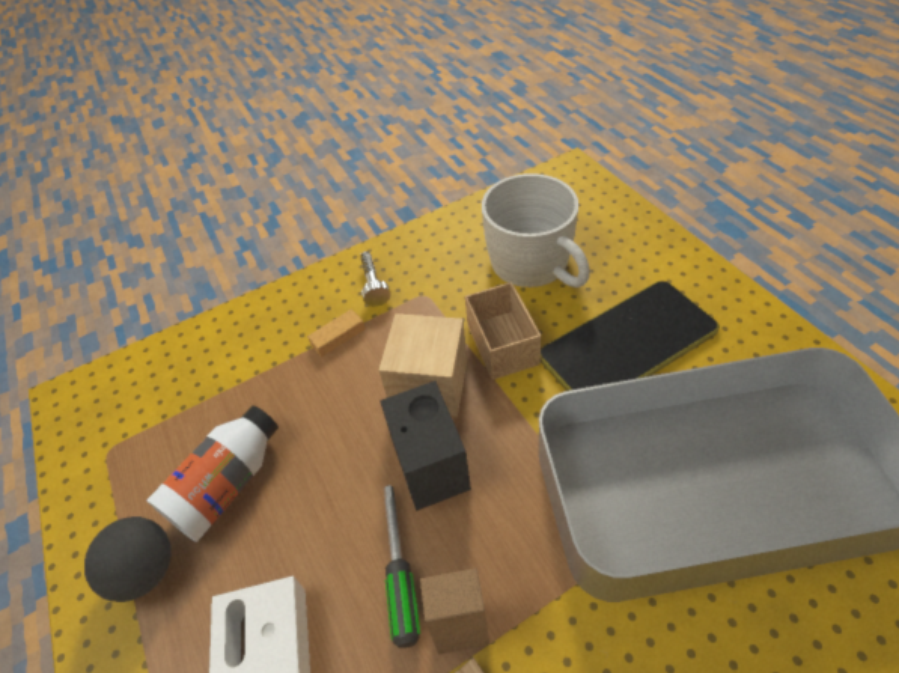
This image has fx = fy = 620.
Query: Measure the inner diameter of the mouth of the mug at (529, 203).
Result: 85 millimetres
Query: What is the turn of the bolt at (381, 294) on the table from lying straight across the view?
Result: 74°
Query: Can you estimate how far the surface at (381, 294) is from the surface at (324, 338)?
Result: 72 millimetres
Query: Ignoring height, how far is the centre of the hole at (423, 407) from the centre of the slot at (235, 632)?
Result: 189 millimetres
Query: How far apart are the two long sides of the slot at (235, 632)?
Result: 13 millimetres
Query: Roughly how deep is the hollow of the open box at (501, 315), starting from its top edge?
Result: 41 millimetres
